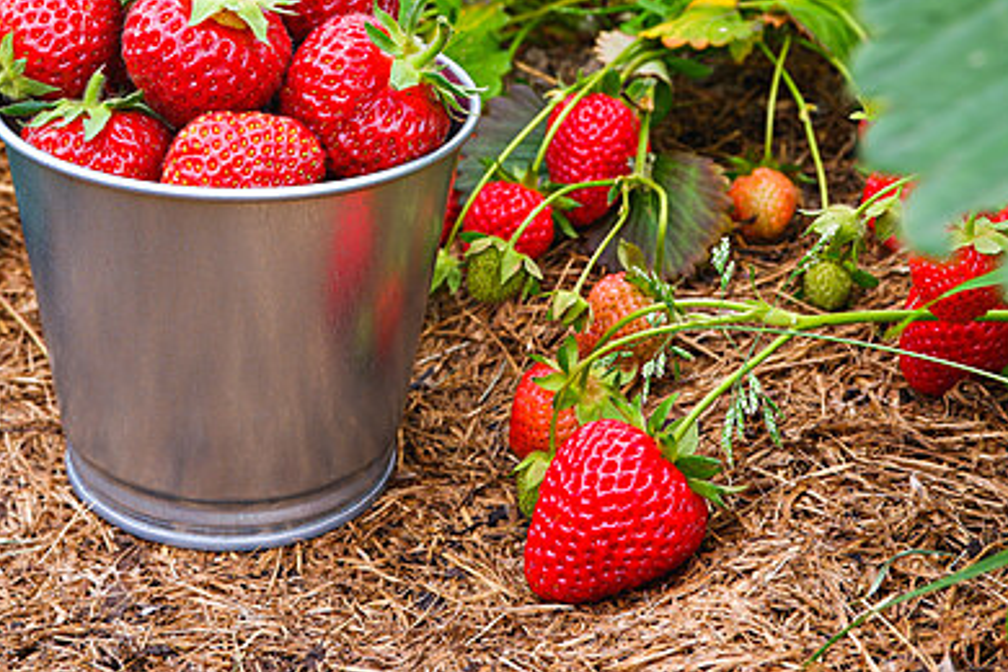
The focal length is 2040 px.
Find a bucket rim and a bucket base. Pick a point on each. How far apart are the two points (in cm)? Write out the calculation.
Bucket rim: at (249, 195), depth ~ 42.4 cm
Bucket base: at (226, 515), depth ~ 47.8 cm
Difference across the image ~ 7.7 cm
Depth difference = 47.8 - 42.4 = 5.4 cm
Straight-line distance = sqrt(difference across the image**2 + depth difference**2) = sqrt(7.7**2 + 5.4**2) = 9.4 cm
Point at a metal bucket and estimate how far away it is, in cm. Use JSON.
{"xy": [231, 342], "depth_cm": 44.9}
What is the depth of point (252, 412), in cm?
46.1
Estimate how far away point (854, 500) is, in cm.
46.1
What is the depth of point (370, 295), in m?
0.458
